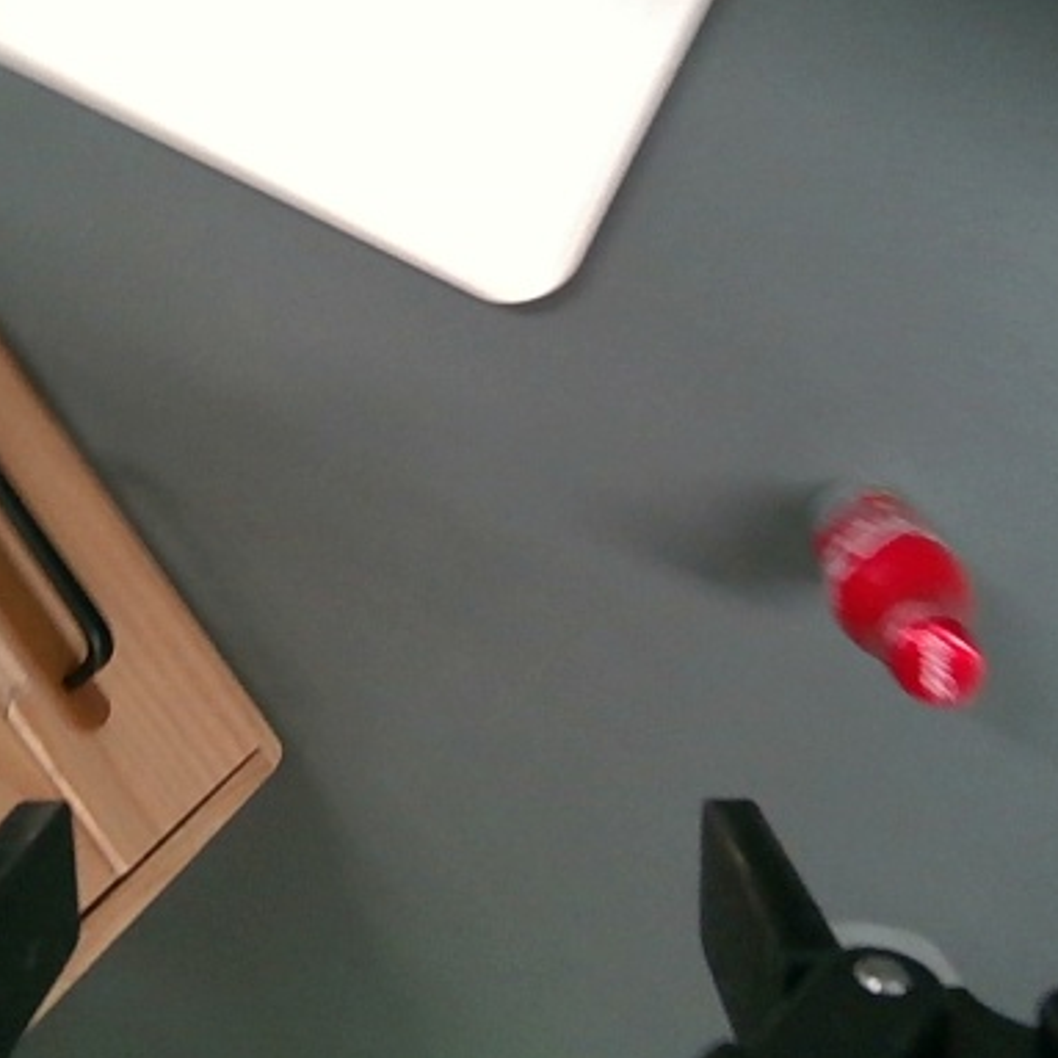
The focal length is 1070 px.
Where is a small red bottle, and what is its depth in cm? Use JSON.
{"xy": [893, 578], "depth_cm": 39.6}
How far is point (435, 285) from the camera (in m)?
0.560
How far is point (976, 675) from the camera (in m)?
0.347
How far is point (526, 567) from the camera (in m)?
0.575
